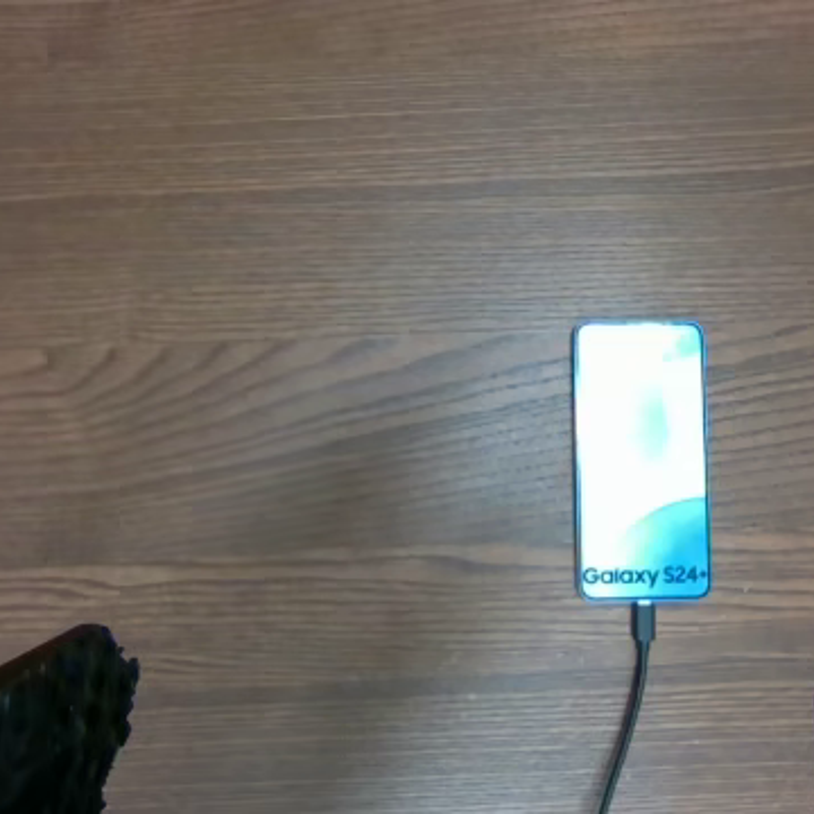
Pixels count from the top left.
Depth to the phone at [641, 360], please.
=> 419 millimetres
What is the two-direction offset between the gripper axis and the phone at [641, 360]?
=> right: 89 millimetres, down: 88 millimetres
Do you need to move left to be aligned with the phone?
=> nope
